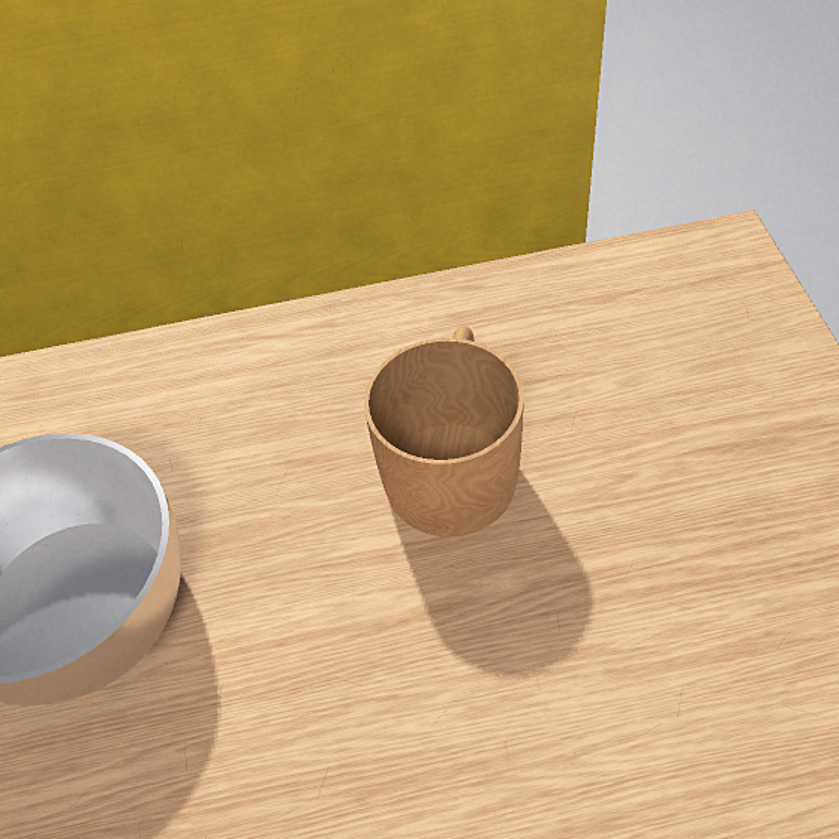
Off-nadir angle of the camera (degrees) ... 37°
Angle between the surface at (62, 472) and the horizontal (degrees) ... 80°
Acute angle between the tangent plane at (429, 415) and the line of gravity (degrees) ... 4°
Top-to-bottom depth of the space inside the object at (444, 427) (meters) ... 0.073 m
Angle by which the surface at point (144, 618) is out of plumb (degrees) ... 3°
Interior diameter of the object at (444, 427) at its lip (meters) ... 0.078 m
